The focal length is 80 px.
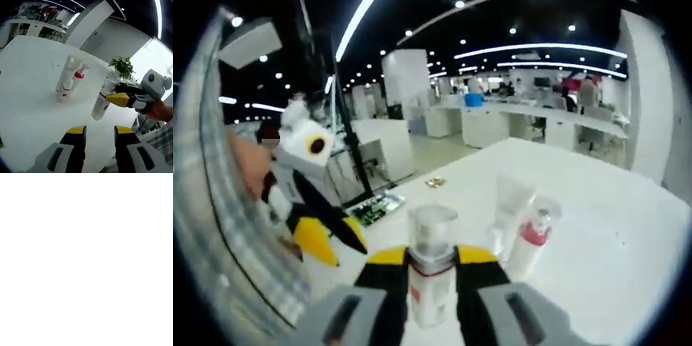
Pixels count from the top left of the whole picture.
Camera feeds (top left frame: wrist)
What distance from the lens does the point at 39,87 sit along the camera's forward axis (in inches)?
11.18

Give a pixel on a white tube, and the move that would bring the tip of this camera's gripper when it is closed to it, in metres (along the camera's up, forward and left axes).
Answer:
(68, 72), offset (0.105, 0.125, 0.079)

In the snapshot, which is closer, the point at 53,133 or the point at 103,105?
the point at 103,105

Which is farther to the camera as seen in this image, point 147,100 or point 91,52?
point 91,52

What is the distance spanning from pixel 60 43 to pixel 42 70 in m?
0.647

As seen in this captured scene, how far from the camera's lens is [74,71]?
25.5 centimetres

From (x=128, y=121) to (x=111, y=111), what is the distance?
0.613 feet

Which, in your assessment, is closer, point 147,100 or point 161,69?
point 147,100

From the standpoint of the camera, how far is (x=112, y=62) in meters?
1.025

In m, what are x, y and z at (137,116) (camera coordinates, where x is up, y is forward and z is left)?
(-0.448, 0.890, -0.759)

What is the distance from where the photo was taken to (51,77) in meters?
0.367

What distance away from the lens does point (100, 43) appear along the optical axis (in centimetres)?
269.2

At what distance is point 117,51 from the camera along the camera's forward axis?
2.282 metres

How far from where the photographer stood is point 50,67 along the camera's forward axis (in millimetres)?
413

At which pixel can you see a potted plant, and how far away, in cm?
[123, 66], 91.7 cm

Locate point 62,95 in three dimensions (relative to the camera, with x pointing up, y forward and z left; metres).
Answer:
(-0.031, 0.272, 0.091)

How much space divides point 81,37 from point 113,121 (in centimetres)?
273.2

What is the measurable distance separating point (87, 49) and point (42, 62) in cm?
311.7

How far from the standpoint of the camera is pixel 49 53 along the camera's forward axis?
514mm

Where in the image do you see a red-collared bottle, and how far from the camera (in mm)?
(75, 81), 288 mm
